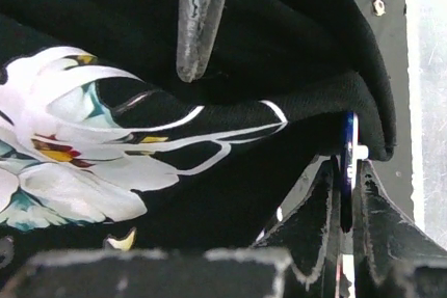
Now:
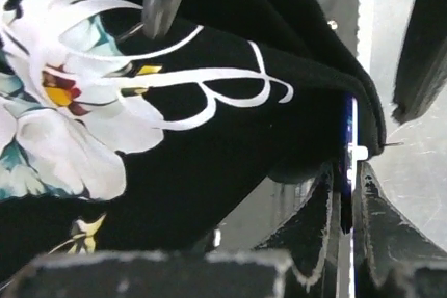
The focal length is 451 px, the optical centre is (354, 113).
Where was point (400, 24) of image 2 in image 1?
[445, 0]
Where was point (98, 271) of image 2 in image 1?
on the gripper
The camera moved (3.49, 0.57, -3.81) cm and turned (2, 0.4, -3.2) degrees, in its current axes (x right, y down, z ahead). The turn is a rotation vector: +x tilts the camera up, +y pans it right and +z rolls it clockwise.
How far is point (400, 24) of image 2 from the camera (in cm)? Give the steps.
Same point in image 1: (445, 0)
Lens distortion: small
Without the rotation = (445, 0) rotated by (-2, -0.4, 3.2) degrees = (447, 22)
Shift in x = 447 - 400 = 47 px
Pixels from centre = 447 - 354 = 93 px
Depth = (focal length * move right - pixels from centre * move ahead) / shift = (451 * 3.49 - 93 * (-3.81)) / 47 = (1573.99 - (-354.33)) / 47 = 1928.32 / 47 = 41.0 cm
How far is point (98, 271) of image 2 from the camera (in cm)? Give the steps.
Same point in image 1: it moves with the camera, so can't triangulate
Depth ~ 3.3 cm
